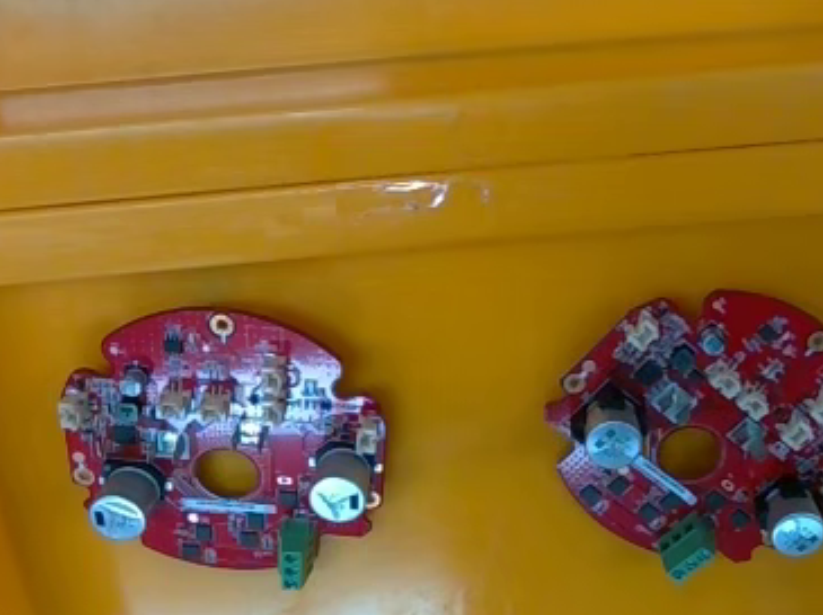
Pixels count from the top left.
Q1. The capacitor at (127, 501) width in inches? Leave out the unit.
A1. 0.6

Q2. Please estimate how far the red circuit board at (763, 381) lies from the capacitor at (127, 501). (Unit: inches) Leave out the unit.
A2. 7.1

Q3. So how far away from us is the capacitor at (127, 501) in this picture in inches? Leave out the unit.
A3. 9.6

